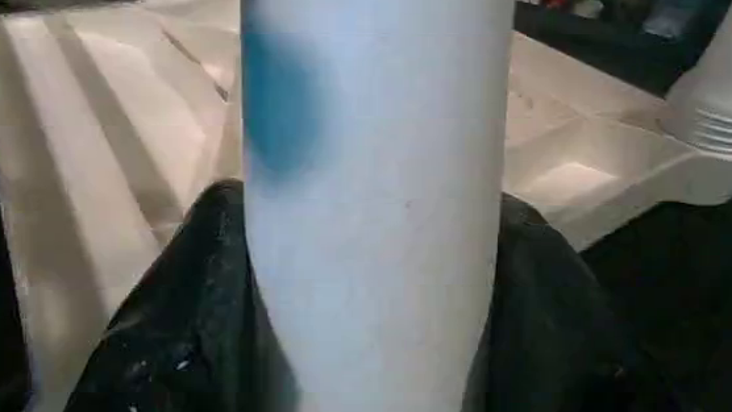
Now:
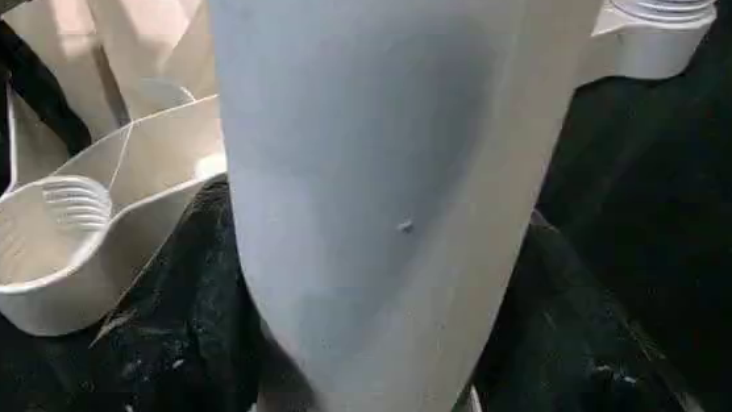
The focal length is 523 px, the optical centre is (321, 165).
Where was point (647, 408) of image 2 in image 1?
on the gripper
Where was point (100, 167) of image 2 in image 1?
hidden
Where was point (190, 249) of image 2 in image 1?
on the gripper
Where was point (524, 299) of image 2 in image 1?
on the gripper
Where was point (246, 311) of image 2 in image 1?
on the gripper
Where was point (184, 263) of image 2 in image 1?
on the gripper
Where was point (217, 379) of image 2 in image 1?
on the gripper
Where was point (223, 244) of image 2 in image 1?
on the gripper
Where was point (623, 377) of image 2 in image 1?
on the gripper
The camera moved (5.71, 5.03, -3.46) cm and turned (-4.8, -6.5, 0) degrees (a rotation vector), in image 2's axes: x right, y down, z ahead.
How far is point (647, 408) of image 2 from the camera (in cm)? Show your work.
In image 1: it moves with the camera, so can't triangulate
Depth ~ 5.6 cm
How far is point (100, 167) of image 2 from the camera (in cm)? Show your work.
In image 1: hidden, so can't triangulate
Depth ~ 24.8 cm
